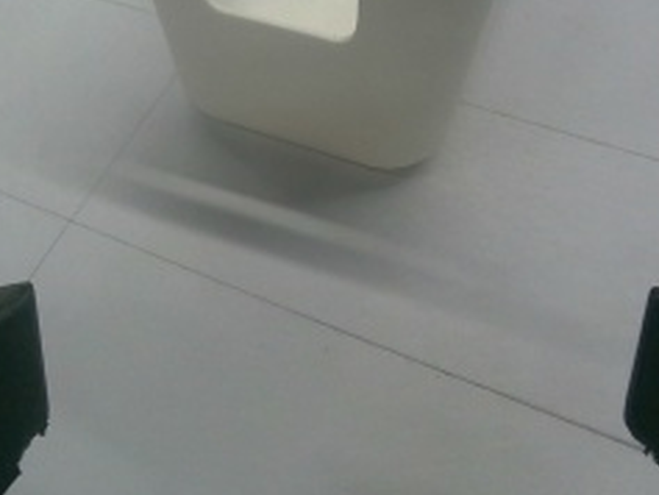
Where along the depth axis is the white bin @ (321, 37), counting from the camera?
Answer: 0.149m
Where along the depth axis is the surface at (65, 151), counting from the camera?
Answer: 0.198m
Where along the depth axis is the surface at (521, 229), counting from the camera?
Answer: 0.187m
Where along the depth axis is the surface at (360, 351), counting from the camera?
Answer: 0.165m
